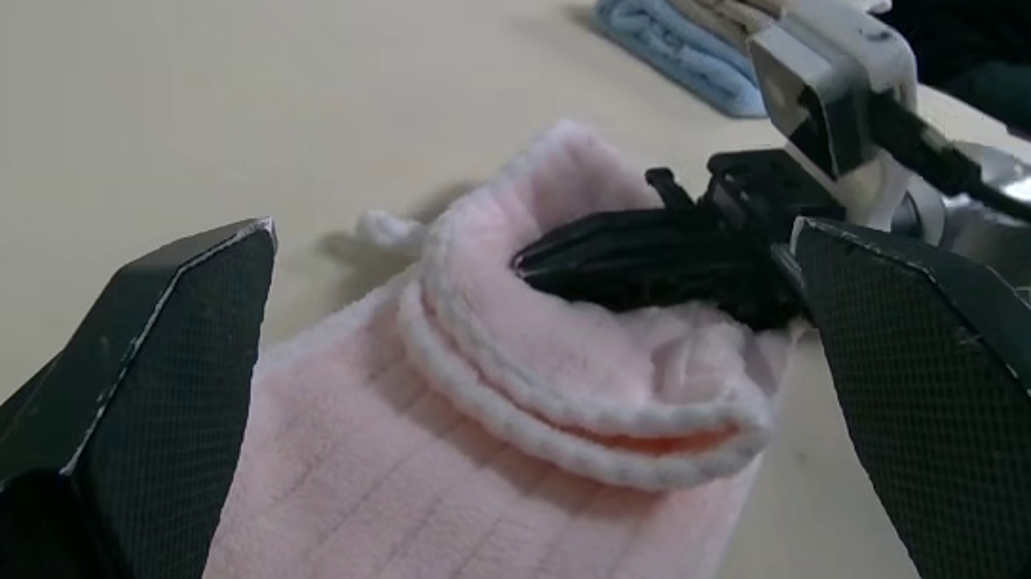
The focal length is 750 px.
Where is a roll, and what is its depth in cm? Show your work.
Location: (581, 374)
Endpoints: (273, 348), (754, 477)
Apparent size = √((754 - 273)² + (477 - 348)²) = 498 px
Physical size ≈ 13.6 cm
Distance from the camera = focal length × physical size / apparent size = 750 × 13.6 / 498 = 20.5 cm
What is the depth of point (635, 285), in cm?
24.4
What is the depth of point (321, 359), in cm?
19.8
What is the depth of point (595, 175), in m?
0.291
